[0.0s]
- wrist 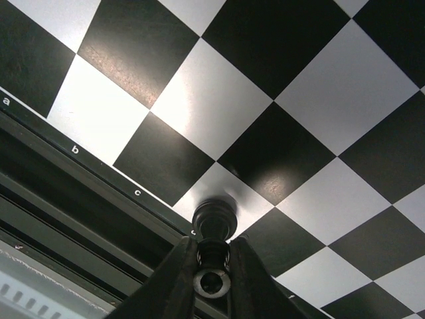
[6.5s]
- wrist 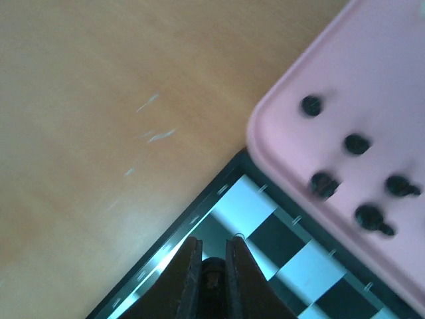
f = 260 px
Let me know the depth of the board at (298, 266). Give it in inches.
7.1 in
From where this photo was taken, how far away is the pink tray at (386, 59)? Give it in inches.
6.9 in
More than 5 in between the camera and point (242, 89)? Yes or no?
yes
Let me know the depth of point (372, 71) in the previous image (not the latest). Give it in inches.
3.2 in
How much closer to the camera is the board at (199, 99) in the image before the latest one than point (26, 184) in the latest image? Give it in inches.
5.8 in
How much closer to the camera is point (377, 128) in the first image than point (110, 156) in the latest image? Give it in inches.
5.3 in
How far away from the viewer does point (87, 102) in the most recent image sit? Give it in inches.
8.8 in
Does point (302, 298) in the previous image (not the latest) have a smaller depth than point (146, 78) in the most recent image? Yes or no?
yes
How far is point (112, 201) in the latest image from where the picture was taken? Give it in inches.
8.8 in
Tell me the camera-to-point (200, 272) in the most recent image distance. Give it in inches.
3.3 in
